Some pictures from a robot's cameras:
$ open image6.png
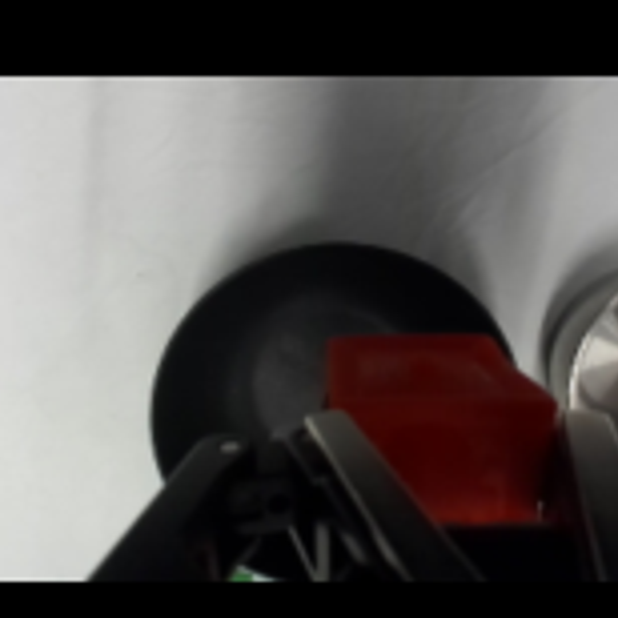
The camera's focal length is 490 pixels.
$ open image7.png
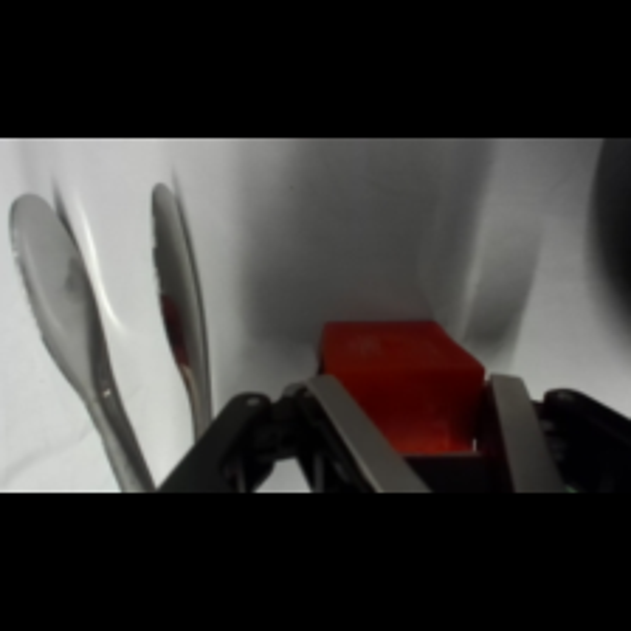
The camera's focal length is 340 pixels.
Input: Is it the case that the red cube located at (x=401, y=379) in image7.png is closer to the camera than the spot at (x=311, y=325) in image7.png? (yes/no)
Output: yes
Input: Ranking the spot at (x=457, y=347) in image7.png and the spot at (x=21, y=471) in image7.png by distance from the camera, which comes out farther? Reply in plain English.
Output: The more distant is the spot at (x=21, y=471) in image7.png.
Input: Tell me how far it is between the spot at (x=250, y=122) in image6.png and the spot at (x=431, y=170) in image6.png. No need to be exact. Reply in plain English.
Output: roughly 101 mm
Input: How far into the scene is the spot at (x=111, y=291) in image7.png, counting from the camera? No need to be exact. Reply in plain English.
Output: Somewhere near 159 mm.
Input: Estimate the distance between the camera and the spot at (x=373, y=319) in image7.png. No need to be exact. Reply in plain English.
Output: Looks like 164 mm.
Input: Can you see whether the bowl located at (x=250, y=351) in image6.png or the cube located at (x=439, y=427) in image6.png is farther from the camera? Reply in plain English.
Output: The bowl is the farther one.
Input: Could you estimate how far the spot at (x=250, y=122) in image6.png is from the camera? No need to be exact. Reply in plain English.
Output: About 264 mm.
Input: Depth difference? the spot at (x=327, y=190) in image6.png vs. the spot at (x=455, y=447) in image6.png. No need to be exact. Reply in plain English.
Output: 153 mm behind.
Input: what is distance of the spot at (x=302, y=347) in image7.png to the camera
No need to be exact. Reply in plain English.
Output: It's roughly 168 mm from the lens.
